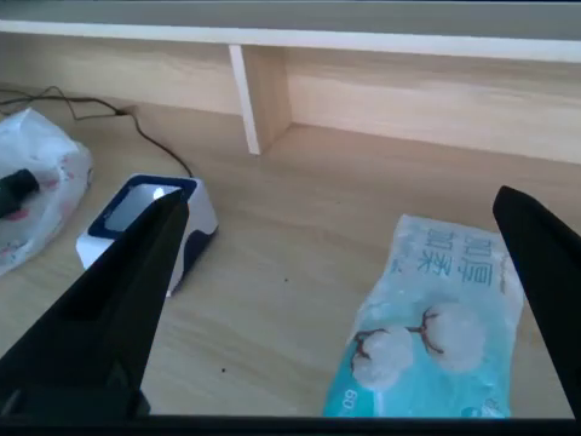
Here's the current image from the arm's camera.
- What's the depth of the point at (245,360) in this frame?
Options: 697 mm | 317 mm
- 317 mm
- Tell me the distance from the viewpoint to the point at (222,138).
Options: 122 mm | 267 mm | 583 mm
- 583 mm
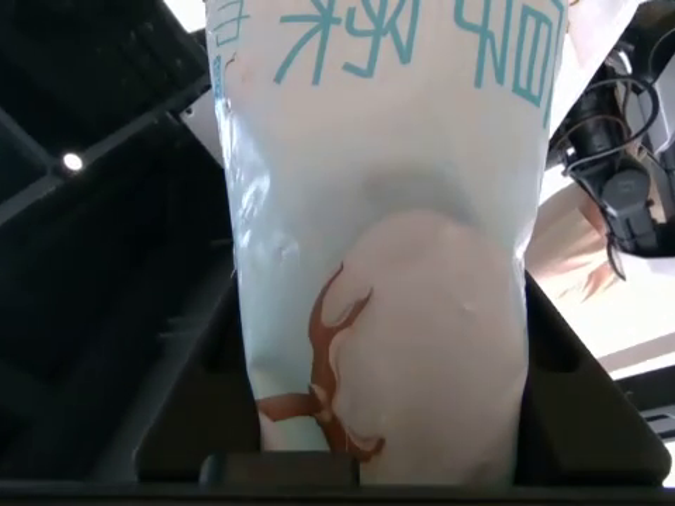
- What's the depth of the point at (648,242) in this frame?
Options: 955 mm | 561 mm | 330 mm
- 561 mm
- Tell me the distance from the viewpoint to the point at (651,52).
Options: 205 mm | 933 mm | 437 mm
- 437 mm
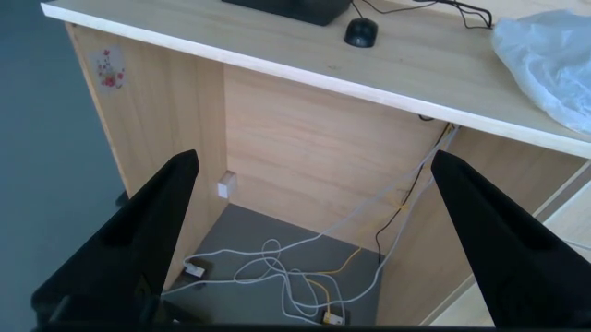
- What's the depth of the point at (216,173) in this frame?
Options: 1943 mm | 1146 mm
- 1146 mm
- Tell me the distance from the viewpoint to the point at (359,143).
Options: 977 mm | 1922 mm
- 977 mm
